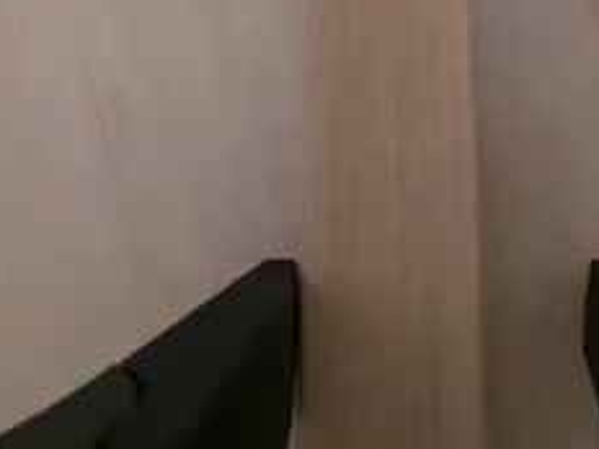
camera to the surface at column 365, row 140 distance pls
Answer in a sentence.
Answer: The depth of the surface at column 365, row 140 is 0.107 metres.
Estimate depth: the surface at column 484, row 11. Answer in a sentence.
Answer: The distance from the camera to the surface at column 484, row 11 is 0.110 metres.
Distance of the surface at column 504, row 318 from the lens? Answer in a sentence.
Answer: Seen from the camera, the surface at column 504, row 318 lies at a depth of 0.110 metres.
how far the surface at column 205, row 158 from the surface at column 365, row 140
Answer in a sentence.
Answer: The distance from the surface at column 205, row 158 to the surface at column 365, row 140 is 0.024 metres.
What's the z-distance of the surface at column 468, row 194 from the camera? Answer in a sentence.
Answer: Relative to the camera, the surface at column 468, row 194 sits at a depth of 0.105 metres.
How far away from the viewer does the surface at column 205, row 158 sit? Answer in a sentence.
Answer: The surface at column 205, row 158 lies at roughly 0.117 metres from the camera.
